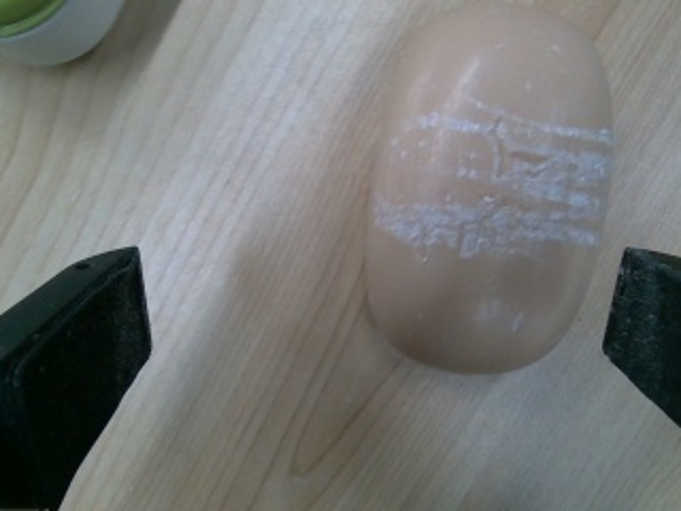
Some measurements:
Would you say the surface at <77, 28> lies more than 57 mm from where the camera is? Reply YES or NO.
YES
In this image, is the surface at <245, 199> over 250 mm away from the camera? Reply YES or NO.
NO
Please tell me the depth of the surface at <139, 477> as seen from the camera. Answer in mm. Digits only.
137
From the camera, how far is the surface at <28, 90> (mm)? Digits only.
128
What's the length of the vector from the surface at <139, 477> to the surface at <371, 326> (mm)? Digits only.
84
